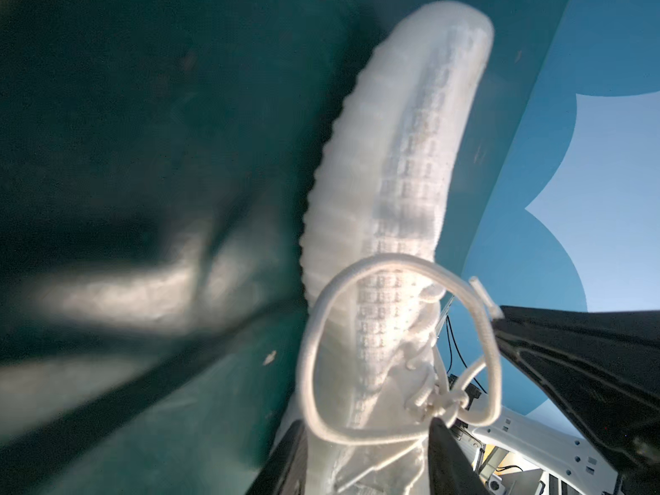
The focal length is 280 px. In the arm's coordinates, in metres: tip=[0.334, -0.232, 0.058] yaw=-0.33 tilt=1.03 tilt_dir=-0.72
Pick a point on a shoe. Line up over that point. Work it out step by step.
Shoe: at (374, 390)
Spot straight below the gripper: (258, 344)
Offset right in the picture ≈ 0.019 m
Offset up in the picture ≈ -0.020 m
Picture right, in the arm's axes = (cos(yaw), sin(yaw)) = (cos(-0.33), sin(-0.33)) = (0.946, -0.324)
Picture up, in the arm's axes = (-sin(yaw), cos(yaw)) = (0.324, 0.946)
Move = offset right * picture right + offset up * picture up = 0.019 * (0.946, -0.324) + (-0.020) * (0.324, 0.946) = (0.011, -0.025) m
New position = tip + move = (0.334, -0.232) + (0.011, -0.025) = (0.345, -0.257) m
Length of the move = sqrt(0.011^2 + (-0.025)^2) = 0.027 m
Lined up before the move (within 0.02 m)? 0.027 >= 0.02, so no
